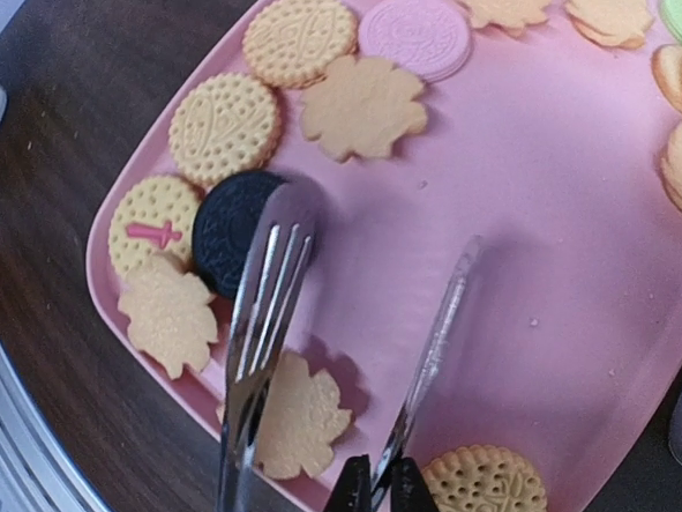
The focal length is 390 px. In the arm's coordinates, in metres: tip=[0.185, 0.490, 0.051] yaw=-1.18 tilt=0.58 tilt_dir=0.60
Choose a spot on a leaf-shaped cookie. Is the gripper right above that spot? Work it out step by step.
Leaf-shaped cookie: at (173, 326)
Going straight down, the gripper lands at: (394, 438)
Gap right in the picture ~ -0.075 m
Gap up in the picture ~ 0.038 m
Picture right, in the arm's axes = (cos(yaw), sin(yaw)) = (cos(-1.18), sin(-1.18)) = (0.381, -0.925)
Picture up, in the arm's axes = (-sin(yaw), cos(yaw)) = (0.925, 0.381)
Move = gap right * picture right + gap up * picture up = -0.075 * (0.381, -0.925) + 0.038 * (0.925, 0.381) = (0.007, 0.084) m
Target = tip + move = (0.185, 0.490) + (0.007, 0.084) = (0.192, 0.574) m
Length of the move = sqrt(0.007**2 + 0.084**2) = 0.084 m
Lined up (within 0.02 m)? 0.084 >= 0.02, so no
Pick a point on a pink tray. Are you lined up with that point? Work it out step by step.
Pink tray: at (534, 158)
Going straight down, the gripper lands at: (394, 438)
Gap right in the picture ~ 0.054 m
Gap up in the picture ~ 0.096 m
Picture right, in the arm's axes = (cos(yaw), sin(yaw)) = (cos(-1.18), sin(-1.18)) = (0.381, -0.925)
Picture up, in the arm's axes = (-sin(yaw), cos(yaw)) = (0.925, 0.381)
Move = gap right * picture right + gap up * picture up = 0.054 * (0.381, -0.925) + 0.096 * (0.925, 0.381) = (0.109, -0.013) m
Target = tip + move = (0.185, 0.490) + (0.109, -0.013) = (0.294, 0.477) m
Length of the move = sqrt(0.109**2 + (-0.013)**2) = 0.110 m
Lined up (within 0.02 m)? 0.110 >= 0.02, so no
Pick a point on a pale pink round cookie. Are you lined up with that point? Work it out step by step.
Pale pink round cookie: at (417, 31)
Going straight down, the gripper lands at: (394, 438)
Gap right in the picture ~ 0.014 m
Gap up in the picture ~ 0.150 m
Picture right, in the arm's axes = (cos(yaw), sin(yaw)) = (cos(-1.18), sin(-1.18)) = (0.381, -0.925)
Picture up, in the arm's axes = (-sin(yaw), cos(yaw)) = (0.925, 0.381)
Move = gap right * picture right + gap up * picture up = 0.014 * (0.381, -0.925) + 0.150 * (0.925, 0.381) = (0.144, 0.044) m
Target = tip + move = (0.185, 0.490) + (0.144, 0.044) = (0.329, 0.534) m
Length of the move = sqrt(0.144**2 + 0.044**2) = 0.151 m
Lined up (within 0.02 m)? 0.151 >= 0.02, so no
